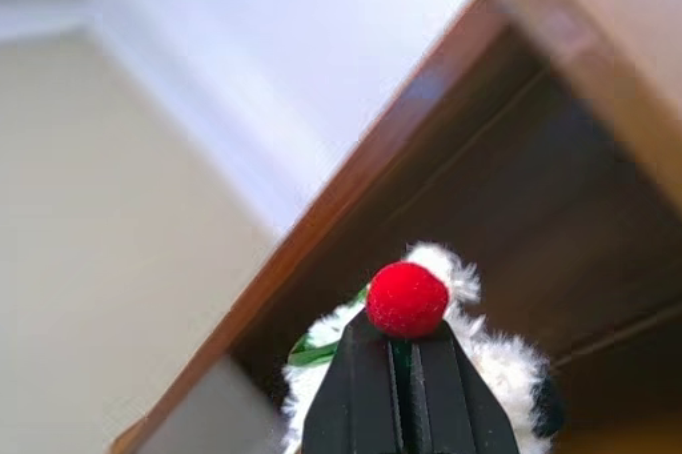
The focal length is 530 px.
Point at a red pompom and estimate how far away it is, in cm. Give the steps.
Position in the image: (406, 300)
Edges: (369, 288), (442, 312)
Apparent size = sqrt((442 - 369)**2 + (312 - 288)**2) = 77 px
Real size ~ 1.4 cm
Depth = focal length * real size / apparent size = 530 * 1.4 / 77 = 9.6 cm
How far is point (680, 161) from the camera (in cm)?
13.1
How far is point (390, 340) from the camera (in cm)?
9.0
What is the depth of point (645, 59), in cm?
13.5
